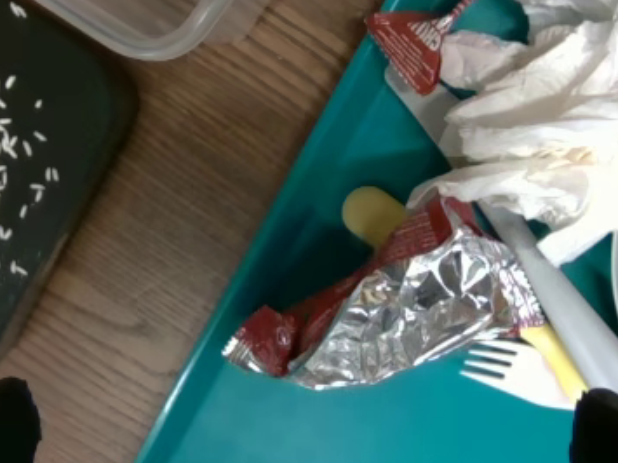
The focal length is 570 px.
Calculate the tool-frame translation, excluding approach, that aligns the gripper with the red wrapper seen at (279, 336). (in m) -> The gripper should go 0.010 m left and 0.072 m down.
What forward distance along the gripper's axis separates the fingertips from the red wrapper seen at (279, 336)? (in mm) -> About 109 mm along the axis.
